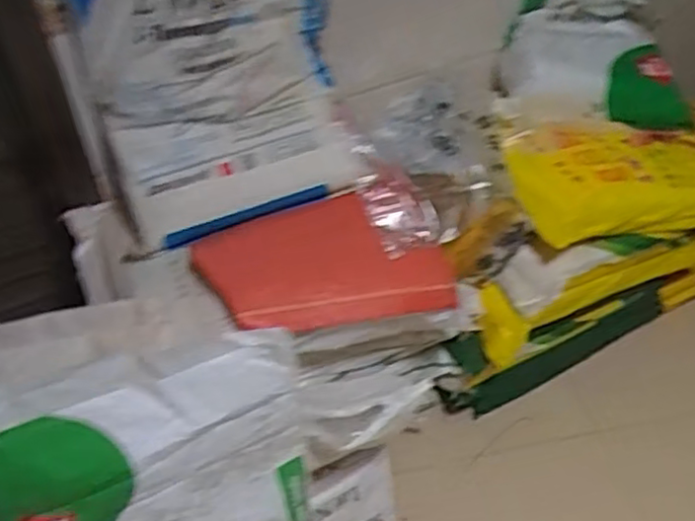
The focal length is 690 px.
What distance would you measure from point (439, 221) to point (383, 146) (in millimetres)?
259

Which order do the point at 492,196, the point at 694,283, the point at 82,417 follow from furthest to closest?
the point at 694,283, the point at 492,196, the point at 82,417

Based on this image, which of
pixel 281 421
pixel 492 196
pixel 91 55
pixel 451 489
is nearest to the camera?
pixel 281 421

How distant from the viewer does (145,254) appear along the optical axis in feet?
4.187

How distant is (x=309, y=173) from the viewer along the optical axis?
4.197 feet

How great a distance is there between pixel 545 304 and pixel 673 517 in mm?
588

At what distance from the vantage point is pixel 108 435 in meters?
0.924

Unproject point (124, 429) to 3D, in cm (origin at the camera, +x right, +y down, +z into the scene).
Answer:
(-30.4, 23.1, 93.8)

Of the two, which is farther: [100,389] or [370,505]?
[370,505]

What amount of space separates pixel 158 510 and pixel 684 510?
1186 mm

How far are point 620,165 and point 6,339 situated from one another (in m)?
1.253

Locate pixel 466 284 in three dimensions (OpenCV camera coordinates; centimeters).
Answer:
(25.9, 5.3, 149.5)

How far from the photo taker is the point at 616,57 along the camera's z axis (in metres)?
1.473

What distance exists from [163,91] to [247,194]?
234mm

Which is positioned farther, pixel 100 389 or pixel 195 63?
pixel 195 63

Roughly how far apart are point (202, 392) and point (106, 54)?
0.620 metres

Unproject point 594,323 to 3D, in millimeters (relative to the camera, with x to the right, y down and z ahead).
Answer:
(619, 157, 1719)

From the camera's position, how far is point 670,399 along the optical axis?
1727 millimetres

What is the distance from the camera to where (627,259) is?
1503 millimetres

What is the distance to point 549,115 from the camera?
151.3 cm

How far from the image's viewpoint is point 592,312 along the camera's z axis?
5.500 feet

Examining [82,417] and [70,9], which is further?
[70,9]

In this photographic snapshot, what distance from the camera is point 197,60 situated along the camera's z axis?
116.9cm
